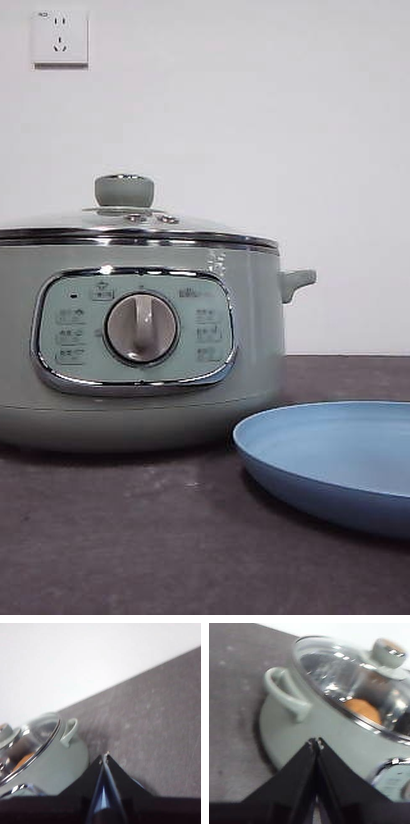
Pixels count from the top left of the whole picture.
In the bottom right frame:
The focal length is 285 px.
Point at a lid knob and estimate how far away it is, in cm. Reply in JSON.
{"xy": [388, 651], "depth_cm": 34.9}
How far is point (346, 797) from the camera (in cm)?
8.1
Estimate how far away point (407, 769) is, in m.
0.302
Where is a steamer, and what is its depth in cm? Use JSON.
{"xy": [355, 727], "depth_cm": 28.6}
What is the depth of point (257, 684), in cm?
53.5
